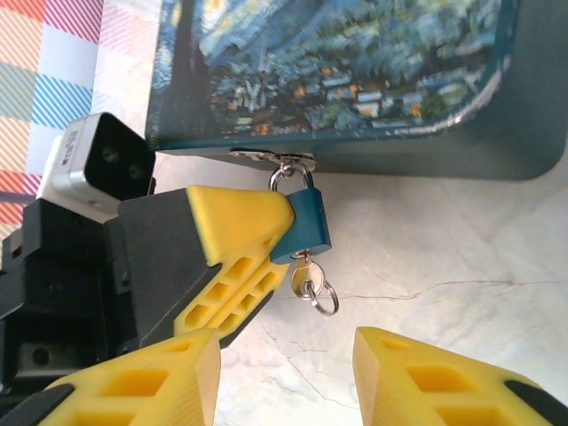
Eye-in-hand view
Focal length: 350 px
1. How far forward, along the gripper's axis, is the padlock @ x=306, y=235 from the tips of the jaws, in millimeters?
45mm
